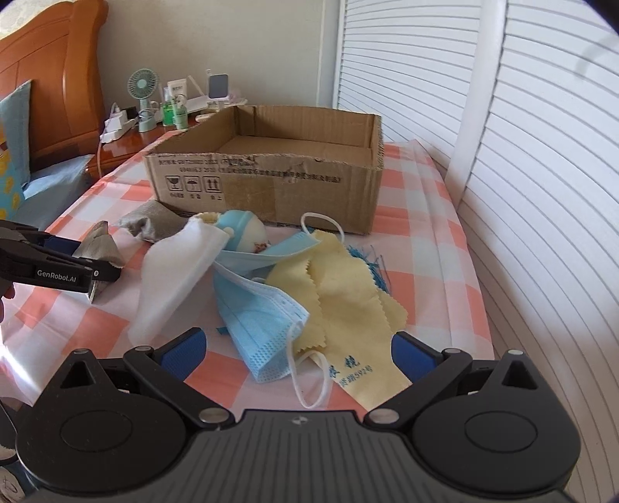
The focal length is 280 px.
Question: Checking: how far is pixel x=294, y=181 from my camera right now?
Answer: 25.5 centimetres.

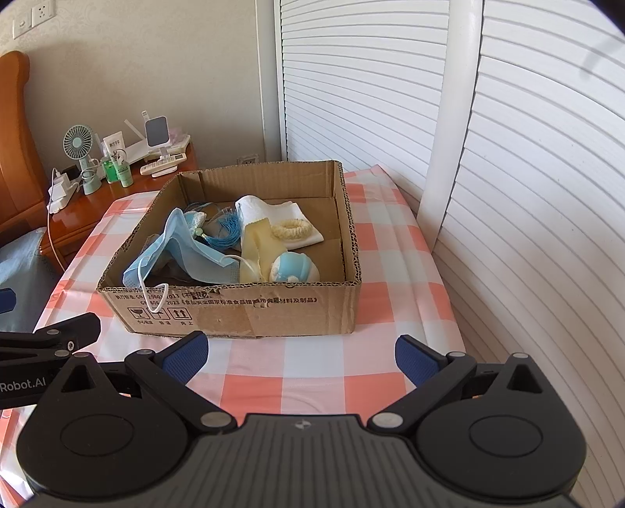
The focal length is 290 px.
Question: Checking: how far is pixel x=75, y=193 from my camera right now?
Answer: 68.1 centimetres.

